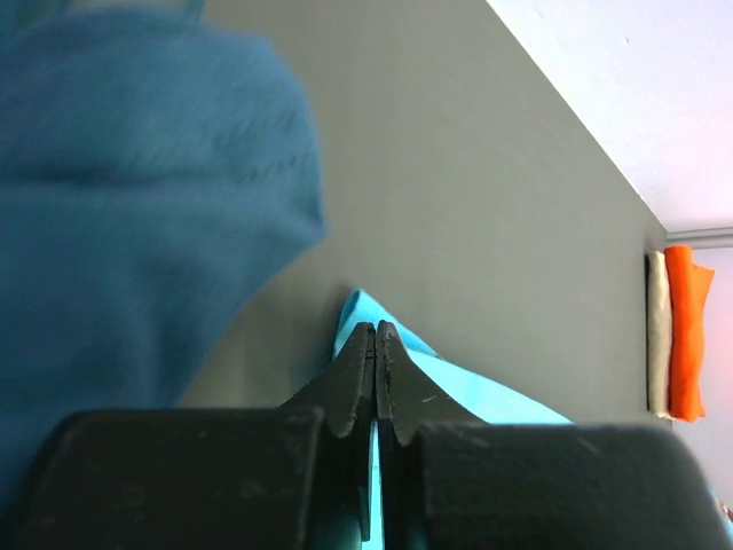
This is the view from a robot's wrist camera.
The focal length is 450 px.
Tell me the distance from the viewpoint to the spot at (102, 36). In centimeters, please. ~11.5 cm
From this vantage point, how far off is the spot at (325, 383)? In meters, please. ~0.093 m
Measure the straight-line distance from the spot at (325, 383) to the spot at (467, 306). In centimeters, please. ~18.2 cm
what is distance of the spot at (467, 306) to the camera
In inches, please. ~10.4 in
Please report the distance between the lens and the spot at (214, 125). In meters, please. ~0.139 m
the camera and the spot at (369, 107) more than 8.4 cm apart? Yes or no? Yes
